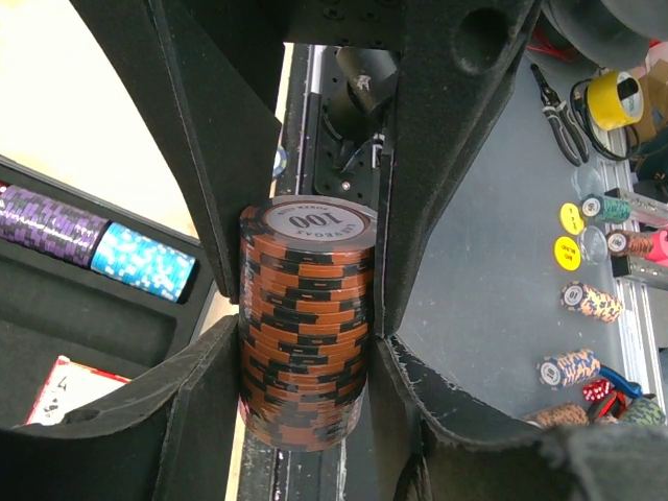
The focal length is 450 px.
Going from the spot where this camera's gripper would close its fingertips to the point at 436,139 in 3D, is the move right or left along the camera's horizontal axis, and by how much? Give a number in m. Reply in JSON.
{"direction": "right", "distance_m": 0.027}

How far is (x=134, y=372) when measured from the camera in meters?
0.323

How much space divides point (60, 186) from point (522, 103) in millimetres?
641

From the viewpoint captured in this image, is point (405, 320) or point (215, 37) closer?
point (215, 37)

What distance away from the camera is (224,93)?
0.332ft

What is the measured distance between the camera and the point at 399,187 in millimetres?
87

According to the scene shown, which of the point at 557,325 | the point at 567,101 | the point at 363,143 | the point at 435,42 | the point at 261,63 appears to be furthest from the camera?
the point at 567,101

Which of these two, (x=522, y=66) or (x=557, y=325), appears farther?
(x=522, y=66)

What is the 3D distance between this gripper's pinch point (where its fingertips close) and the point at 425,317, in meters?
0.382

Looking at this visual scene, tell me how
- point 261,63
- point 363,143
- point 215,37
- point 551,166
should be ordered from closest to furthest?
1. point 215,37
2. point 261,63
3. point 363,143
4. point 551,166

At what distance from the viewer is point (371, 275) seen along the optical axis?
4.34 inches

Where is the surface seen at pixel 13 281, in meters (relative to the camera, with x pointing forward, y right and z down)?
(0.325, -0.237, 0.023)

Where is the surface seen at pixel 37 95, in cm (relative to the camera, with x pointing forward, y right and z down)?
(39.6, -26.6, -13.9)

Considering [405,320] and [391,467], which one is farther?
[405,320]

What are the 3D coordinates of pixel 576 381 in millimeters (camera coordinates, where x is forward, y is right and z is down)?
(549, 299, 161)

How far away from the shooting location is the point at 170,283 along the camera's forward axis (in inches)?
13.49

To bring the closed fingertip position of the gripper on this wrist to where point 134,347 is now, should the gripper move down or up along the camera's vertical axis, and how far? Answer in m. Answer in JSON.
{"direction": "down", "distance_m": 0.050}

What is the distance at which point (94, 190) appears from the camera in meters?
0.397

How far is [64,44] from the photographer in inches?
16.48

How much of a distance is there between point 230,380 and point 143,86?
2.90 inches

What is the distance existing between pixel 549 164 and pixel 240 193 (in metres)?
0.677

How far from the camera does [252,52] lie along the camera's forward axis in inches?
4.37

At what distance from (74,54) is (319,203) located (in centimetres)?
41.6

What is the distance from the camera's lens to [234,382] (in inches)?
4.87

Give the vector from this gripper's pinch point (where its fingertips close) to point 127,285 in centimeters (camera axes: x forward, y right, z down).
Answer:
(19.1, -14.8, 0.1)

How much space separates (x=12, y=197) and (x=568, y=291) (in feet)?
2.056

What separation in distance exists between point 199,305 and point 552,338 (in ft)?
1.516
